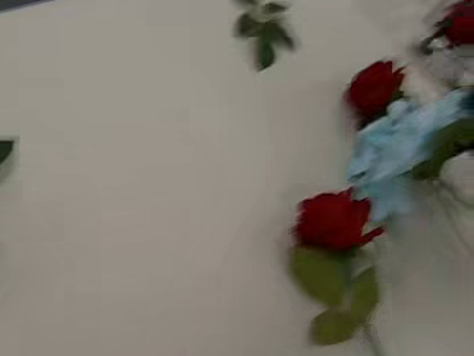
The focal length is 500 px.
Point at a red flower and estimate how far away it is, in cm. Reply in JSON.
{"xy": [341, 220], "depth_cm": 48.8}
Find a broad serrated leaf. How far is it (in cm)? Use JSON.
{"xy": [323, 277], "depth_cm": 51.1}
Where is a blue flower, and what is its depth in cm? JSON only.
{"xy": [381, 160], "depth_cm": 56.1}
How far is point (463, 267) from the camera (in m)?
0.625
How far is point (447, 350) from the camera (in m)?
0.543
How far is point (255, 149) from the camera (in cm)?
57.4
